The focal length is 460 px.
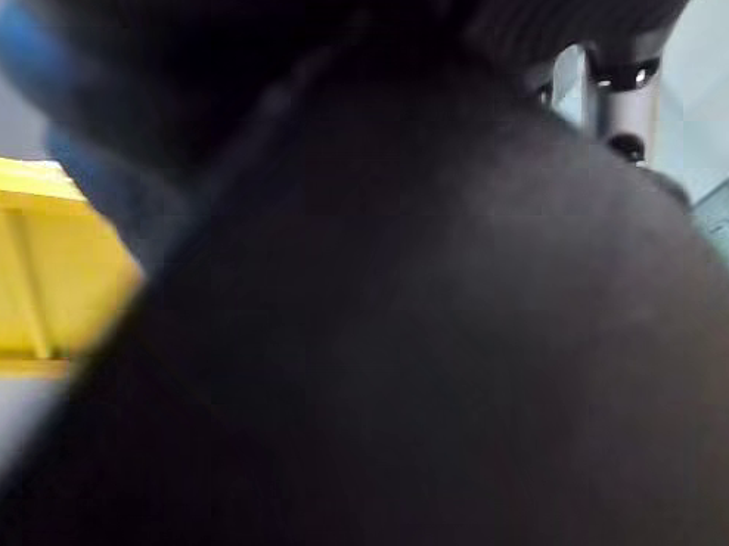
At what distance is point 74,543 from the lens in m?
0.043

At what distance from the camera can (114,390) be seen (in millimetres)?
49

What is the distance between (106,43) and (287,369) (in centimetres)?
4.0

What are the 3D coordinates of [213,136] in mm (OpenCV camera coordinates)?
(-18, -16, 58)

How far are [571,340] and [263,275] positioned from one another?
33 millimetres

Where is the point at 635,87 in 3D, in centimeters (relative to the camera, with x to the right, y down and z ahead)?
(5.7, -3.9, 10.1)

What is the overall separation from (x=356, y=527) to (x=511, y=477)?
0.63 inches

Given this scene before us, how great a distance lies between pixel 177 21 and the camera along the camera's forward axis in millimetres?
51

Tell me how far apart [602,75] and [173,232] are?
0.301ft

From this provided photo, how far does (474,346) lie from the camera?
0.047 meters

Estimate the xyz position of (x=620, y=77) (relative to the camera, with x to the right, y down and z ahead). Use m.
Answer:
(0.053, -0.040, 0.099)

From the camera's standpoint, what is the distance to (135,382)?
0.049m

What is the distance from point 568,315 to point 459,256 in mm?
13

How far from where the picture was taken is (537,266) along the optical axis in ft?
0.165

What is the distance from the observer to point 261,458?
4.6cm

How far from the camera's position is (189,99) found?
5.5 centimetres

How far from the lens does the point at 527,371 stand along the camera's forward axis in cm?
4.6

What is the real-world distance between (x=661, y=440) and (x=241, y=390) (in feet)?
0.138
